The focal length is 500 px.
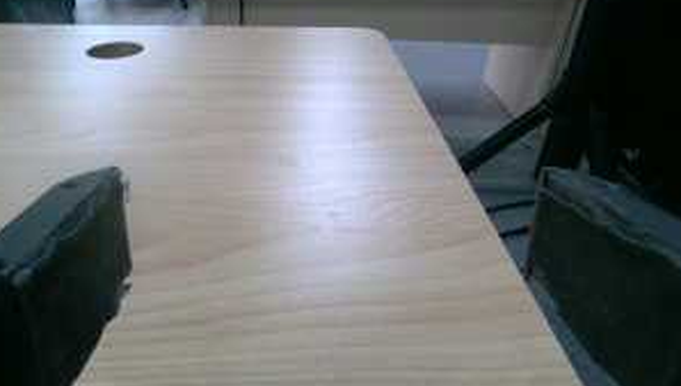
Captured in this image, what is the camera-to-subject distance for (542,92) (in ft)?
5.85

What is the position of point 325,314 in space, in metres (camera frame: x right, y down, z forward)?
(-0.006, 0.043, 0.182)

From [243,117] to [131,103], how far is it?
80 mm

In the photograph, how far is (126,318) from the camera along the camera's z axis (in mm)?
171

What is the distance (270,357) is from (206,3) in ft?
5.14

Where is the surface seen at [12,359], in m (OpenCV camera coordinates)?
(-0.043, 0.022, 0.061)

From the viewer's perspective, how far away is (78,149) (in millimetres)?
266

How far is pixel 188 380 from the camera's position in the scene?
15.4cm

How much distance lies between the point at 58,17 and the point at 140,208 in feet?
6.78

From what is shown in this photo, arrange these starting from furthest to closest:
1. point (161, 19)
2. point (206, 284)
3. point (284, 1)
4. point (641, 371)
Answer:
point (161, 19)
point (284, 1)
point (206, 284)
point (641, 371)

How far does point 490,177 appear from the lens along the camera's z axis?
163.3cm

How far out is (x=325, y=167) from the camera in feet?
0.88

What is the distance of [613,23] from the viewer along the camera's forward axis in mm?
1239

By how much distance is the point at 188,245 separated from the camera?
0.21 metres

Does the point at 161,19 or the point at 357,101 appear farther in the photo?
the point at 161,19

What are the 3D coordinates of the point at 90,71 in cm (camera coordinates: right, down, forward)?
(-19.8, -9.6, 36.9)

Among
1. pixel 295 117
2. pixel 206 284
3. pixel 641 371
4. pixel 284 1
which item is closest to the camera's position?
pixel 641 371

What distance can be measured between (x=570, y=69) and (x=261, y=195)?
4.292 feet

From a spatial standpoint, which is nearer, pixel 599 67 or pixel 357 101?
pixel 357 101

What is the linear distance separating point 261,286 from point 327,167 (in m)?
0.10

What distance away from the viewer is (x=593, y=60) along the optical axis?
128.9 centimetres

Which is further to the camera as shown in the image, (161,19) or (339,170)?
(161,19)

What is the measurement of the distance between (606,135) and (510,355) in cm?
135.1
